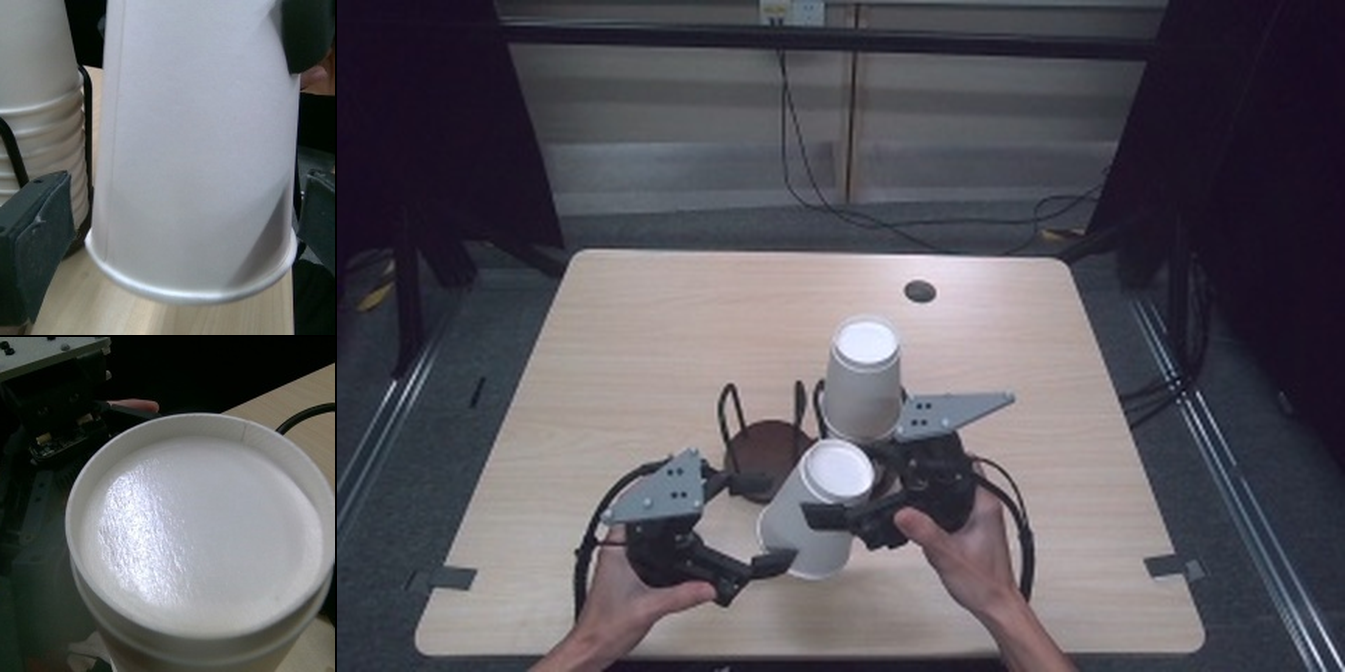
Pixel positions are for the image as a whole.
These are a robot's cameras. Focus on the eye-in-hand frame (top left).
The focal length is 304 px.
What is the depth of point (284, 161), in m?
0.097
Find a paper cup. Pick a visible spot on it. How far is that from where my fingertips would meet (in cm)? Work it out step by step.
Where the fingertips would meet: pixel (183, 187), depth ≈ 11.4 cm
Paper cup: pixel (197, 155), depth ≈ 8.8 cm
Forward = object depth - fingertip depth = 8.8 - 11.4 = -2.6 cm
Right of the fingertips ≈ 0.2 cm
Down from the fingertips ≈ -1.1 cm
Straight-line distance = sqrt(forward^2 + right^2 + down^2) = sqrt((-2.6)^2 + 0.2^2 + (-1.1)^2) = 2.8 cm
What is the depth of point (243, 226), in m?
0.096
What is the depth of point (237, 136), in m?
0.088
